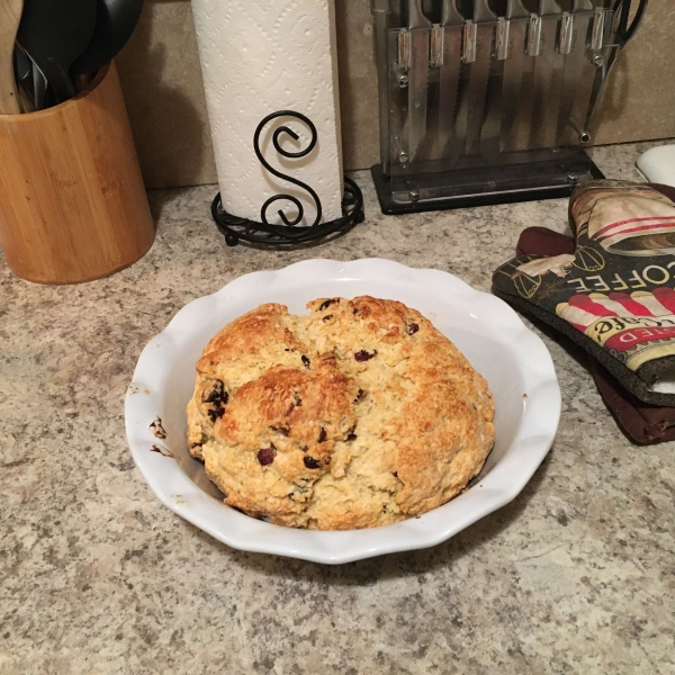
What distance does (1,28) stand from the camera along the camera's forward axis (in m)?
0.70

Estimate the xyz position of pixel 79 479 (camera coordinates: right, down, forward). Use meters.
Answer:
(-0.26, 0.15, 0.66)

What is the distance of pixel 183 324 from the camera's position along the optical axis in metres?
0.65

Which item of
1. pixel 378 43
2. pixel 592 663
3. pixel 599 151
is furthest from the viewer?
pixel 599 151

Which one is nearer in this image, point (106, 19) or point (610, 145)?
point (106, 19)

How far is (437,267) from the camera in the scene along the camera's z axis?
91cm

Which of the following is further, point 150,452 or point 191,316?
point 191,316

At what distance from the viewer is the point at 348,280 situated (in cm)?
71

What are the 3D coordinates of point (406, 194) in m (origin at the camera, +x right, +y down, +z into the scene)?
(0.11, -0.23, 1.02)

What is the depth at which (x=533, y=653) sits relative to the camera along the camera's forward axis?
0.50 meters

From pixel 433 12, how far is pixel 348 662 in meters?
0.78

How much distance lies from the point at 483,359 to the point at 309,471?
23cm

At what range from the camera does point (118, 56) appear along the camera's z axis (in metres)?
0.97

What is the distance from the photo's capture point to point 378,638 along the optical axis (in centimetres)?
51

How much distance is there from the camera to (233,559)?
58 centimetres

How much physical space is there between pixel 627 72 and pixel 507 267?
52 cm

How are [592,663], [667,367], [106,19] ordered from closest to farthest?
[592,663]
[667,367]
[106,19]

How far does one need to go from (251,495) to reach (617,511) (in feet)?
1.11

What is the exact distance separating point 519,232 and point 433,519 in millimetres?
606

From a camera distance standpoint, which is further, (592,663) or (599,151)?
(599,151)

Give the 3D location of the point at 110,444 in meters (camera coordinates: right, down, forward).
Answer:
(-0.24, 0.12, 0.69)

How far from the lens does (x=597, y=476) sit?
24.6 inches

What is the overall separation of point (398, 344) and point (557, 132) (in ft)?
1.96
